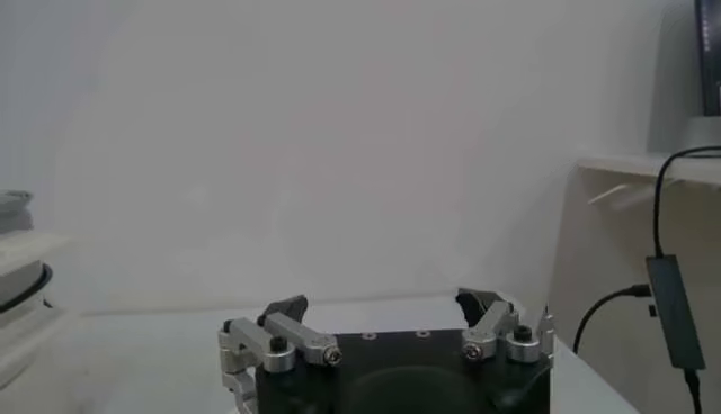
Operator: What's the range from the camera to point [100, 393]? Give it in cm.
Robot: 41.0 cm
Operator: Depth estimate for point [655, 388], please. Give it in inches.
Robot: 20.6 in
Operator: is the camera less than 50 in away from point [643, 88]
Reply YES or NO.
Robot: YES
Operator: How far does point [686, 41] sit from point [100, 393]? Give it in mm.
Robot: 900 mm
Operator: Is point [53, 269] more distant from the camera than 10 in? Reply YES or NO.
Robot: YES
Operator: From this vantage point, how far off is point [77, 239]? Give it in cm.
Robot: 55.0 cm
